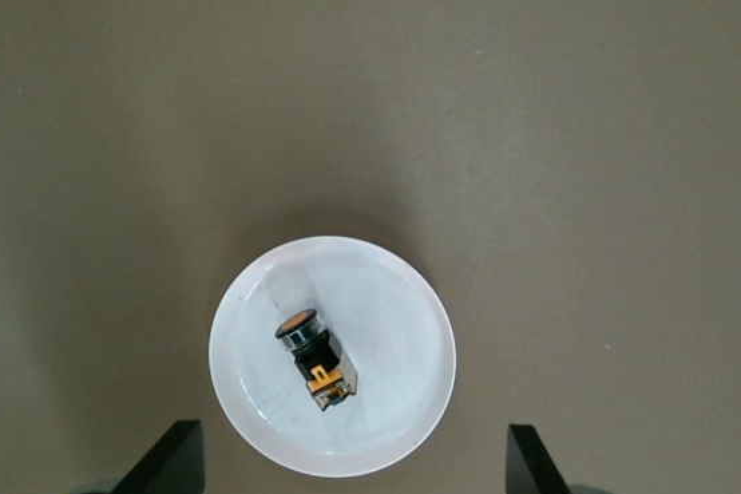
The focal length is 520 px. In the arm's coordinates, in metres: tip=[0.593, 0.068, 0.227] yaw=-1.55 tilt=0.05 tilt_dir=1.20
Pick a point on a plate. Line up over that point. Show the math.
Plate: pixel (388, 320)
Going straight down, the gripper lands at: (391, 299)
Offset right in the image ≈ -0.002 m
Offset up in the image ≈ -0.017 m
Image right, in the arm's axes = (cos(yaw), sin(yaw)) = (cos(-1.55), sin(-1.55)) = (0.021, -1.000)
Image up, in the arm's axes = (-sin(yaw), cos(yaw)) = (1.000, 0.021)
Move = offset right * image right + offset up * image up = -0.002 * (0.021, -1.000) + (-0.017) * (1.000, 0.021) = (-0.017, 0.002) m
New position = tip + move = (0.593, 0.068) + (-0.017, 0.002) = (0.576, 0.070) m
Length of the move = sqrt((-0.017)^2 + 0.002^2) = 0.017 m
Lined up to begin with (within 0.02 m)? 0.017 < 0.02, so yes
